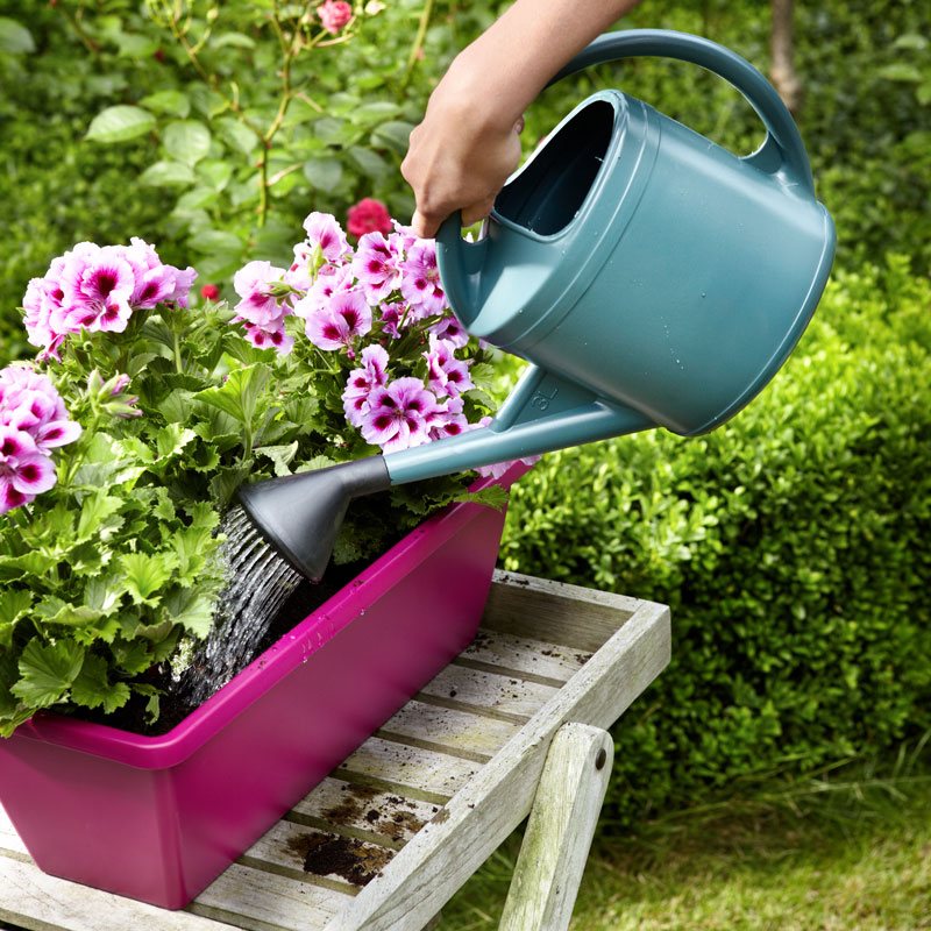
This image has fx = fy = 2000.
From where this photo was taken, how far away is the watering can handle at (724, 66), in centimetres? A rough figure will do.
Around 145 cm.

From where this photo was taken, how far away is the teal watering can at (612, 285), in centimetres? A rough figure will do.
Around 142 cm.

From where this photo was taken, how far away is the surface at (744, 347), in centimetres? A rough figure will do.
Around 145 cm.

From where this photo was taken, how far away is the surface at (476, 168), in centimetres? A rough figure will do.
Around 136 cm.

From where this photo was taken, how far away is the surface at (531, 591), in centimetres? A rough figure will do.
Around 181 cm.

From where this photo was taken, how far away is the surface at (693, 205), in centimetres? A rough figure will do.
Around 143 cm.

